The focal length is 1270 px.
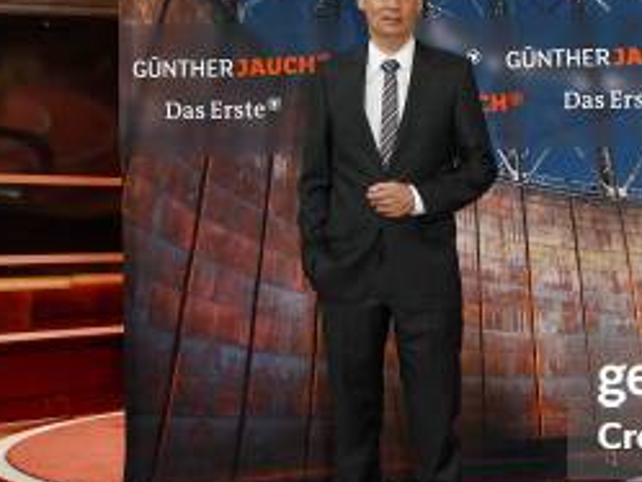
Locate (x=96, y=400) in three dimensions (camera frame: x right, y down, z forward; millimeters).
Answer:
(-1378, 988, 7973)

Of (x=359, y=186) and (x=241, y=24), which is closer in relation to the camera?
(x=359, y=186)

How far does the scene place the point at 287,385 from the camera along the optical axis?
4042 mm

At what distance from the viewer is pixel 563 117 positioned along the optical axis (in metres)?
3.83

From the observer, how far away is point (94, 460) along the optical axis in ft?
16.4

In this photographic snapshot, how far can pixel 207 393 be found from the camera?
4059 mm

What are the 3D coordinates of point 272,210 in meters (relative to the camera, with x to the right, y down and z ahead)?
(-0.15, -0.10, 3.99)

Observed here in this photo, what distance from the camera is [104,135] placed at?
8.48 meters

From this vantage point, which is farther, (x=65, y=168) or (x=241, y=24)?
(x=65, y=168)

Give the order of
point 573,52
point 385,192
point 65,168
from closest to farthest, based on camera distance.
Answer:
point 385,192, point 573,52, point 65,168

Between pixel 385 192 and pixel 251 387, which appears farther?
pixel 251 387

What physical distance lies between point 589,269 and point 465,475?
0.76 m

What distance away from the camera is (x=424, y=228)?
2.89 meters

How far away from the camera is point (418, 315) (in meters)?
2.87

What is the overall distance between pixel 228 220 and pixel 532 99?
1.02 metres

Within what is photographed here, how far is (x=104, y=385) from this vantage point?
26.3ft

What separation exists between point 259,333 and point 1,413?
12.5 ft

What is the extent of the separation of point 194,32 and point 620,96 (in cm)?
133

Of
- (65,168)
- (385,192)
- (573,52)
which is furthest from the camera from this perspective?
(65,168)

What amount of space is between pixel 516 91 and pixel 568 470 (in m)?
1.20

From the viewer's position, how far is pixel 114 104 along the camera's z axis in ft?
27.9

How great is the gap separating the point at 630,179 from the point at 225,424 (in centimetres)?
148

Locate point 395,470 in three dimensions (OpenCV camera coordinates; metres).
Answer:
(0.24, 0.74, 4.09)
